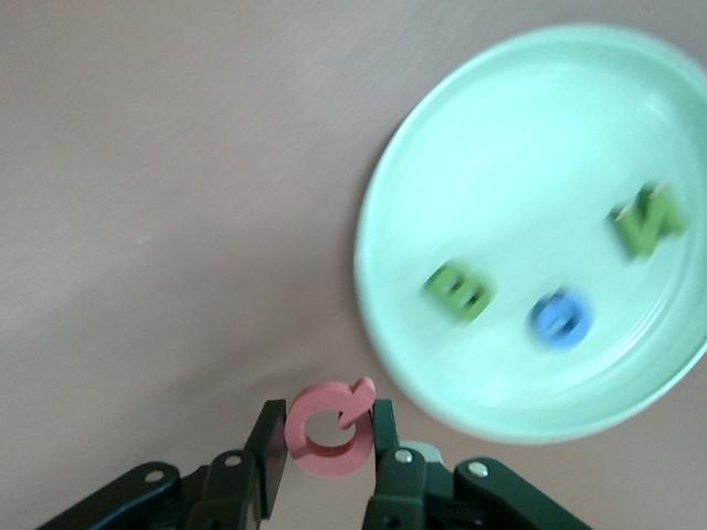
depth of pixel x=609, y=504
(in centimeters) 26.6 centimetres, roughly.
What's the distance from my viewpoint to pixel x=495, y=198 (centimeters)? About 21.8 centimetres.
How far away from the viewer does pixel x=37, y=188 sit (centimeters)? Estimated at 19.9 centimetres.
